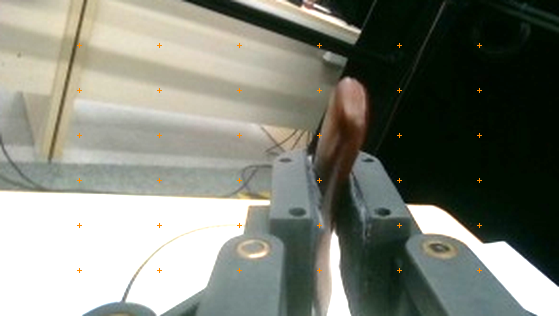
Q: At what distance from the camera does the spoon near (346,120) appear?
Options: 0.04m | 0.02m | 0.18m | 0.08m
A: 0.08m
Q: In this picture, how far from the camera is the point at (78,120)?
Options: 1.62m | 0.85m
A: 1.62m
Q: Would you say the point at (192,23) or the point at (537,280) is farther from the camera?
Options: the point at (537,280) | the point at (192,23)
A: the point at (192,23)
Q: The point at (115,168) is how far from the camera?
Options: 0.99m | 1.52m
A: 1.52m
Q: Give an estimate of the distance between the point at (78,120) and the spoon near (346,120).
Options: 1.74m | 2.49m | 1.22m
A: 1.74m
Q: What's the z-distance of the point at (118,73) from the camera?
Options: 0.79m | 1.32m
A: 1.32m
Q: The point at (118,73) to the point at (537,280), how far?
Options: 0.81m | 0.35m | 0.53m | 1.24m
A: 1.24m
